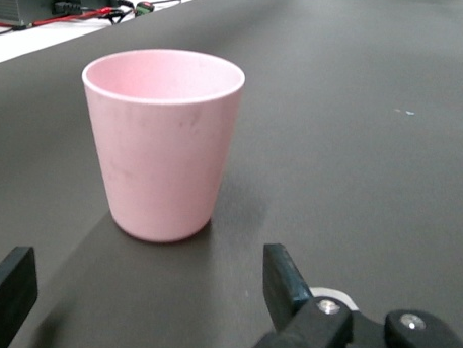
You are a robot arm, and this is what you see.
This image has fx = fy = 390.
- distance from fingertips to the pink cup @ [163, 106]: 7 cm.
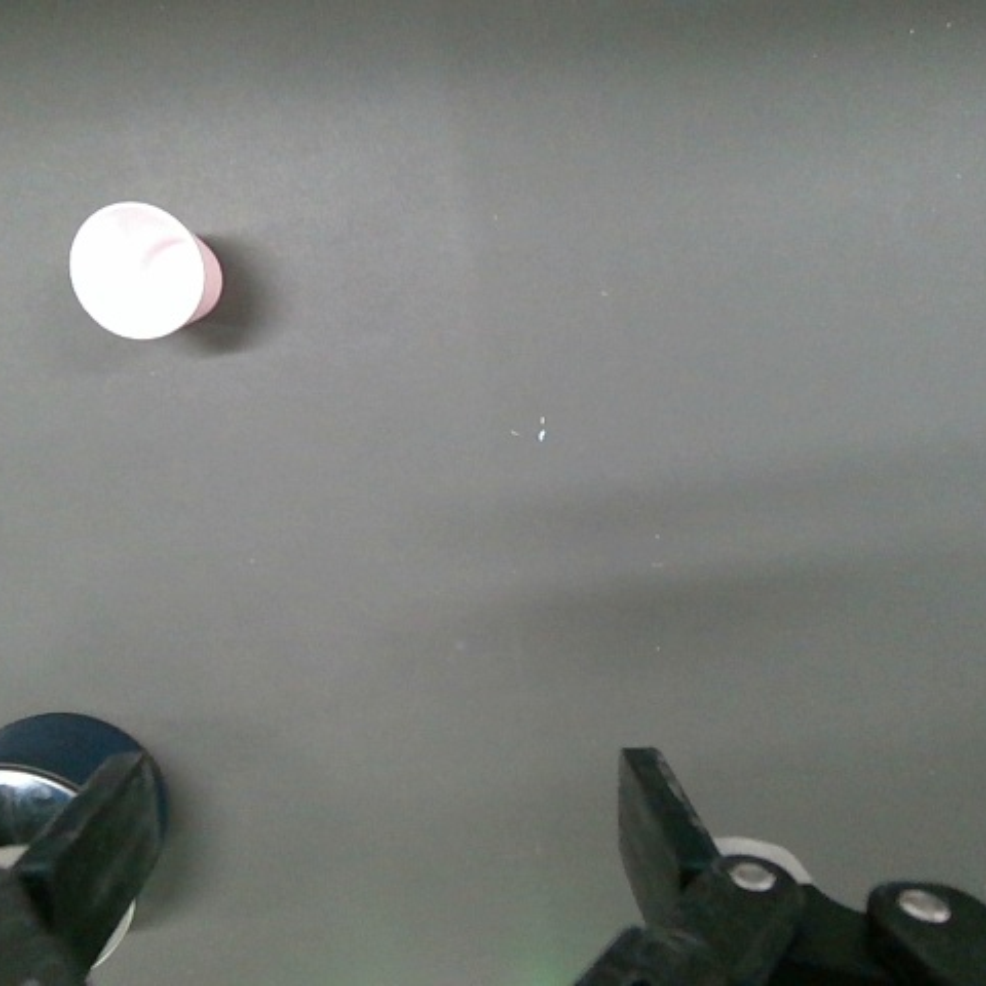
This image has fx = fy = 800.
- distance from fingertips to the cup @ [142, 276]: 38 cm.
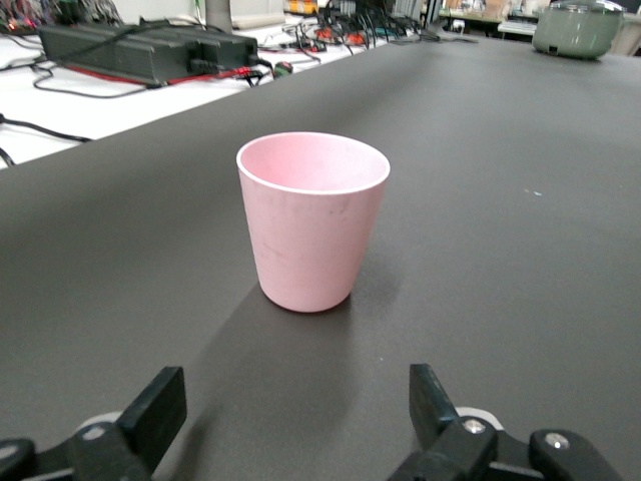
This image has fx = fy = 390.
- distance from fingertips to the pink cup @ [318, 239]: 7 cm.
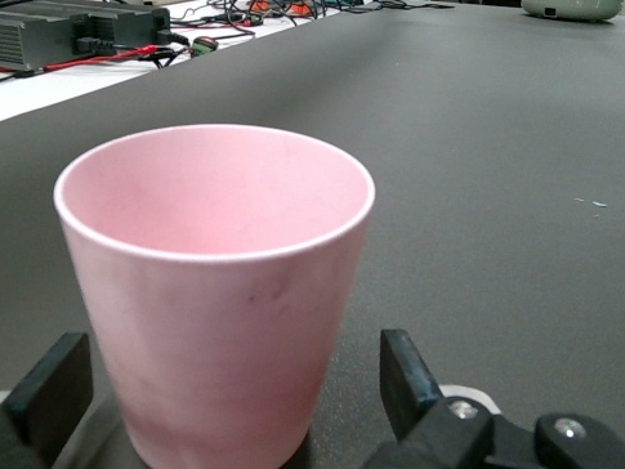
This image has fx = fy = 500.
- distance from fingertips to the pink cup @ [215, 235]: 4 cm.
